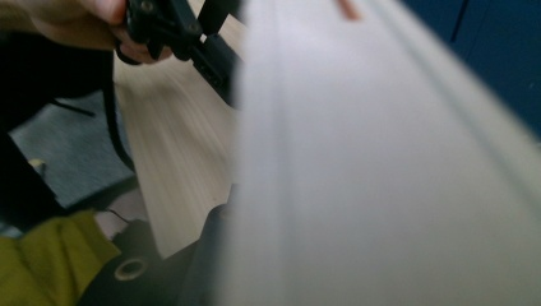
Question: depth check: the spot at pixel (231, 161) beyond the spot at pixel (197, 83)?
Answer: no

Question: How far into the scene is the spot at pixel (494, 37), counting from the camera? A rough figure will do.
Answer: approximately 129 mm

Question: The spot at pixel (58, 124) from the spot at pixel (68, 218), distance? A rough figure will do.
Answer: approximately 1634 mm

Question: How far would I have to move to get from the spot at pixel (494, 37) to the spot at pixel (197, 83) in a straight line? A rough figure will do.
Answer: approximately 221 mm

Question: I need to know which is nearer the camera, the spot at pixel (68, 218) or the spot at pixel (505, 38).
Answer: the spot at pixel (505, 38)

Question: Is the spot at pixel (86, 184) nearer the camera than the spot at pixel (58, 124), or is it the reverse?
Answer: the spot at pixel (86, 184)

Question: distance from the spot at pixel (505, 38) to the spot at pixel (86, 184)? A rough figure will do.
Answer: approximately 1435 mm

